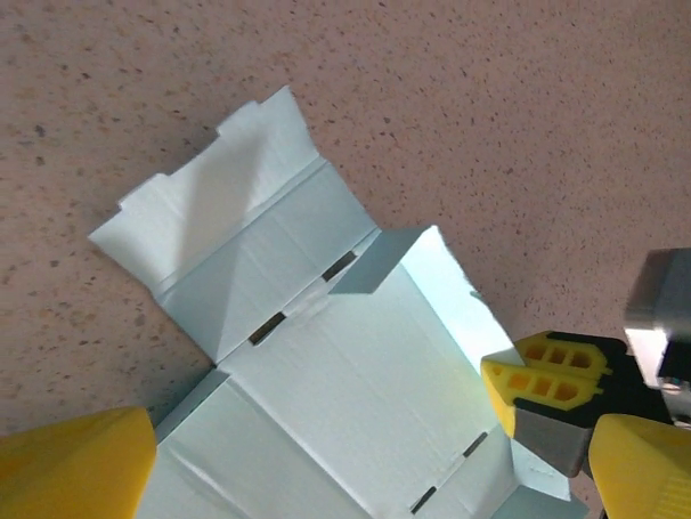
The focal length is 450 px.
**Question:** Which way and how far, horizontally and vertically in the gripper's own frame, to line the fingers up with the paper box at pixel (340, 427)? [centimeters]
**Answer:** In the gripper's own frame, pointing the fingers straight at the paper box at pixel (340, 427) calls for a shift of 1.6 centimeters left and 10.2 centimeters down.

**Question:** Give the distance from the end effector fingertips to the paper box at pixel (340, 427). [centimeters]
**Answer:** Straight-line range from the fingertips to the paper box: 14.4 centimeters.

